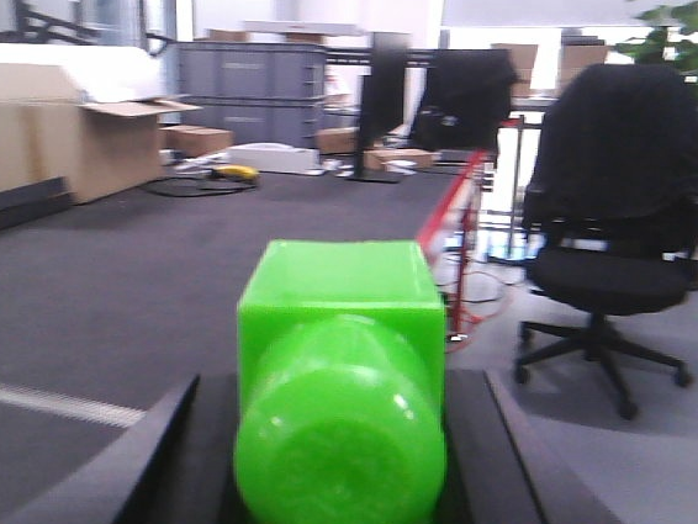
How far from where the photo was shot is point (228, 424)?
0.338 ft

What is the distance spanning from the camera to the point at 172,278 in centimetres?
102.5

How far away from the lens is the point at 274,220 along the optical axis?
1444 millimetres

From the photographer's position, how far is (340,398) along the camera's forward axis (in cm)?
8.0

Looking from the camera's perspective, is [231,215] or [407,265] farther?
[231,215]

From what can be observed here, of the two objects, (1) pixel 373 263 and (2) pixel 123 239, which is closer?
(1) pixel 373 263

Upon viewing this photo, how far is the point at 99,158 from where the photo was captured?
1.624 m

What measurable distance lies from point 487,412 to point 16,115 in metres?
1.555

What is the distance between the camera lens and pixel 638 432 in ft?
6.853

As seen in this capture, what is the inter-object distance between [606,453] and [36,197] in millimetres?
1808

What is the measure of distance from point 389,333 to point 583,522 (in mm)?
35

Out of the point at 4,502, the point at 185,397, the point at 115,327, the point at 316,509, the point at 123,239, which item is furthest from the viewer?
the point at 123,239

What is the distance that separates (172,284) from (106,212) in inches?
18.10

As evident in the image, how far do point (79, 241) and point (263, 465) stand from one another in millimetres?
1200

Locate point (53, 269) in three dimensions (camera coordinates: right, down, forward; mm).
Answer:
(-509, 13, 1041)

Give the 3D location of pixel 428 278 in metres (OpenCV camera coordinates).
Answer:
(0.014, 0.003, 0.108)

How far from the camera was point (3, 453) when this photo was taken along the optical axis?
0.595 m

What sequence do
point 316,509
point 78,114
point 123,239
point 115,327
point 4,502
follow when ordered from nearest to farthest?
1. point 316,509
2. point 4,502
3. point 115,327
4. point 123,239
5. point 78,114

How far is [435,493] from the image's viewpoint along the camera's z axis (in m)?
0.087

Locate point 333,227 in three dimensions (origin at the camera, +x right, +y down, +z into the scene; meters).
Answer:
(-0.037, -0.084, 1.467)

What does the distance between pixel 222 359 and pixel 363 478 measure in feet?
2.472

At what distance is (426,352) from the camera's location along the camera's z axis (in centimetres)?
9.7

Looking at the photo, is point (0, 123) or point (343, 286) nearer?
point (343, 286)
